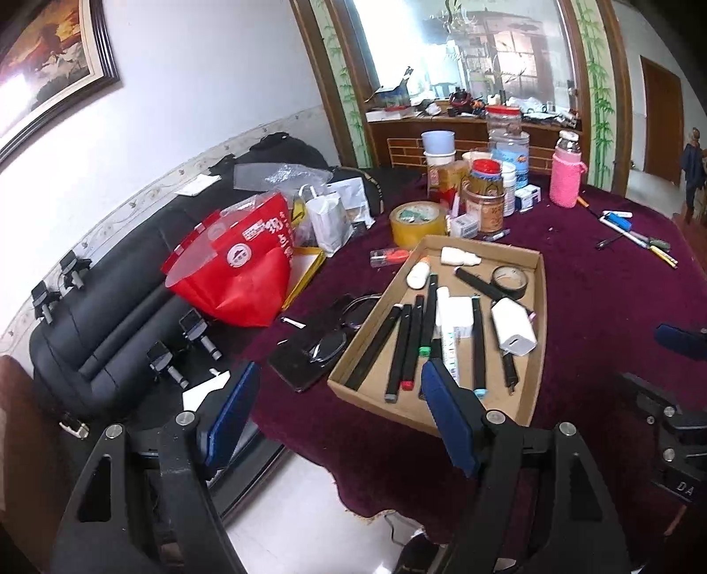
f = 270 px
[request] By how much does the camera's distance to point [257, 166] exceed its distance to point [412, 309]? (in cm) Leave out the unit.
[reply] 74.8
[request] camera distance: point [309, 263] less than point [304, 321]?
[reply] no
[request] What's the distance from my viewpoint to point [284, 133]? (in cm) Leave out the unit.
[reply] 140.2
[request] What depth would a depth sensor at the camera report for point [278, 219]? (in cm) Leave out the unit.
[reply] 83.3
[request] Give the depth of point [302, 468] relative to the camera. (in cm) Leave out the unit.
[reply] 81.5
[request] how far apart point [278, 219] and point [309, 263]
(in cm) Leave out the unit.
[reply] 27.5
